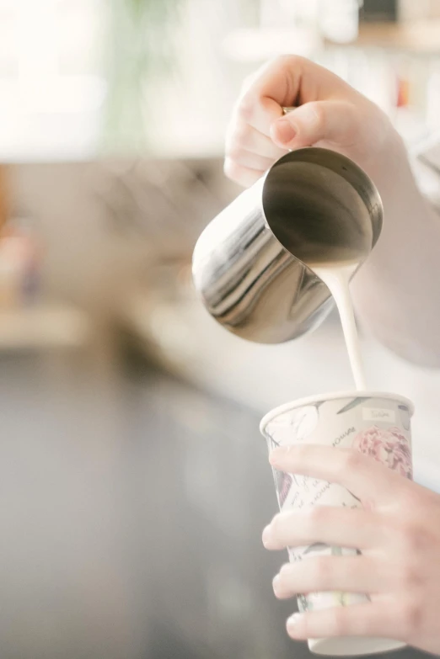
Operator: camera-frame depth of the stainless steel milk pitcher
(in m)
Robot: 0.802 meters.
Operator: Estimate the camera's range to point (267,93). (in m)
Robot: 0.837 meters.
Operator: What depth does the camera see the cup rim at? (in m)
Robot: 0.674 meters.
